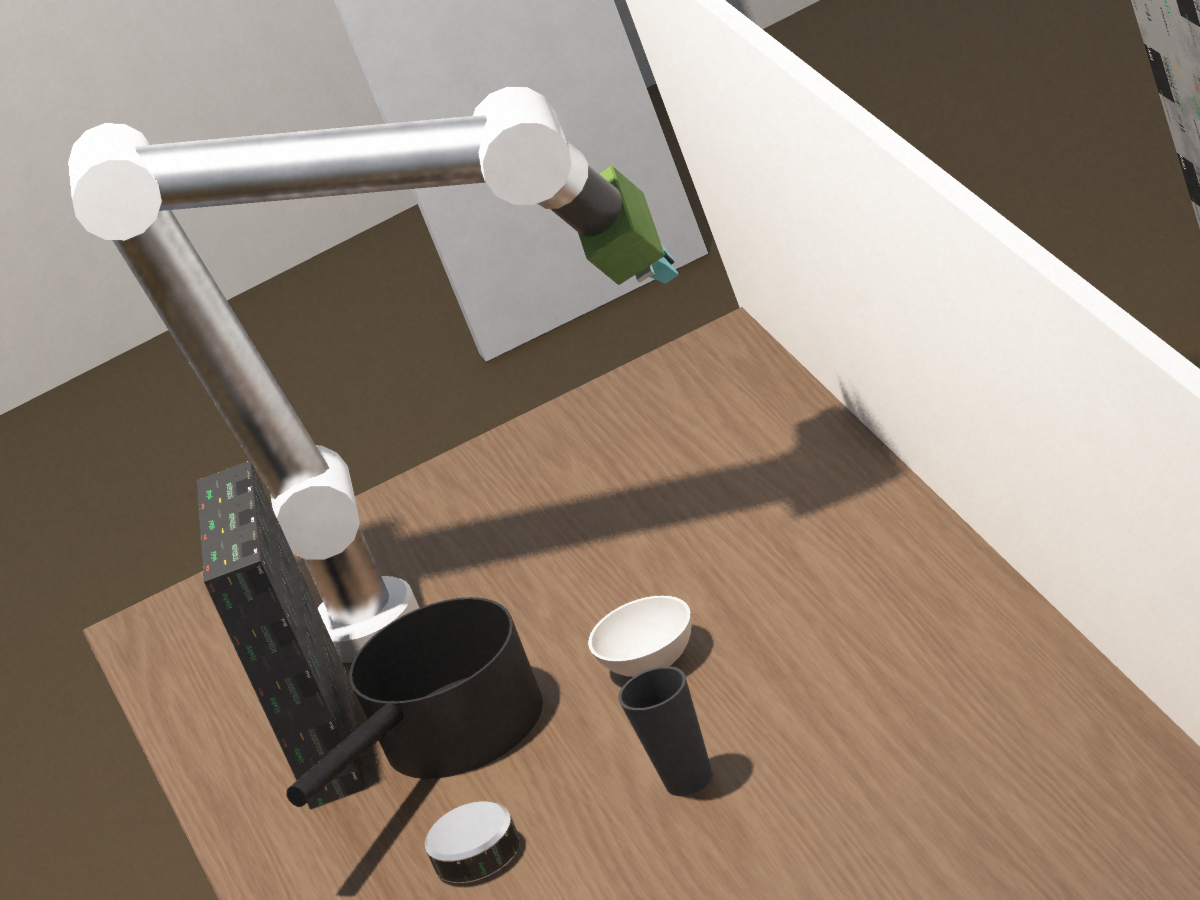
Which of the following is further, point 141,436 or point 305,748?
point 141,436

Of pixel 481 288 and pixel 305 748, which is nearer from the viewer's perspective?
pixel 305 748

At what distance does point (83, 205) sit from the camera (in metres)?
3.756

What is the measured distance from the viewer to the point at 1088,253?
5576 mm

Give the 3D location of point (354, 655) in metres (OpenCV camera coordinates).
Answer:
(-0.252, 0.211, 4.019)

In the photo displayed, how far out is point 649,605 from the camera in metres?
3.864

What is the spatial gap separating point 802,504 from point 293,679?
58.1cm

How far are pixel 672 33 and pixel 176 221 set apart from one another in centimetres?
59.5

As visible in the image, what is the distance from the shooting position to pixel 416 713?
3.749 metres

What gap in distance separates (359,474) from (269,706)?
200.4 centimetres

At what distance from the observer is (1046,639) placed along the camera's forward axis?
364.2cm

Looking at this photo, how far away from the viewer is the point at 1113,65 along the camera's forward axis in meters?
6.053

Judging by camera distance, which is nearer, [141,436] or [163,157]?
[163,157]

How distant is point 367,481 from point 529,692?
194.8cm

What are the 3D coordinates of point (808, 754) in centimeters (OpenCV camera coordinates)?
(19.3, 28.2, 361.5)

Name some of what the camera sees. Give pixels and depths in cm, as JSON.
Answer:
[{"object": "can", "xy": [472, 842], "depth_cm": 361.4}, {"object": "bowl", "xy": [642, 635], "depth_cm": 386.6}]

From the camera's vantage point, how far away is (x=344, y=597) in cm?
400.9

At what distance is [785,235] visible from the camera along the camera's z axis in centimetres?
402.6
